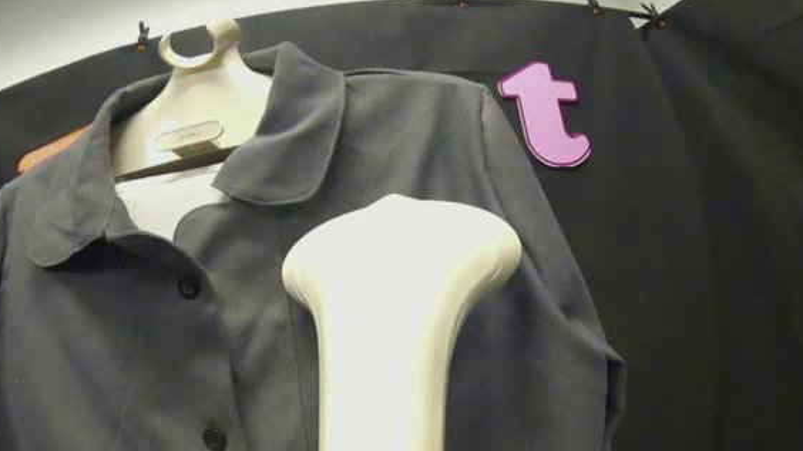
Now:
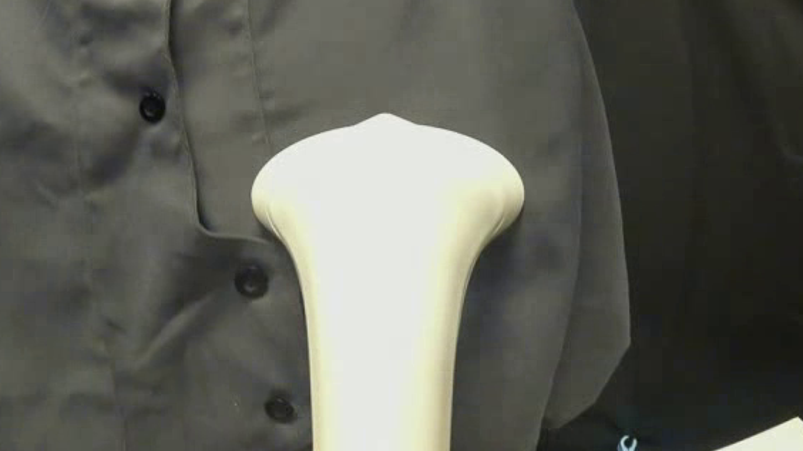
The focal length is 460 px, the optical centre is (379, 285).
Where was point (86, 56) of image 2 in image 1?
out of view
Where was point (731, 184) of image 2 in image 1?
[761, 377]
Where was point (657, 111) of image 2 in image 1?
[689, 320]
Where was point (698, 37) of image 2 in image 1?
[726, 228]
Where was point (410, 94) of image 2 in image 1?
out of view
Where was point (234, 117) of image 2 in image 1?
out of view
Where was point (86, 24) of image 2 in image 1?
out of view
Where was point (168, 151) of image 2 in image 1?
out of view
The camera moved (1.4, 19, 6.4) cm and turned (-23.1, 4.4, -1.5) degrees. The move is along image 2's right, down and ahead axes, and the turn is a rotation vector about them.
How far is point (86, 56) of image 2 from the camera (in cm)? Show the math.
Match in image 1: out of view, so can't triangulate
Estimated depth ~ 18.8 cm
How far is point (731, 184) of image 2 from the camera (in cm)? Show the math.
Match in image 1: (761, 377)
Lens distortion: too large to triangulate
Estimated depth ~ 73.5 cm
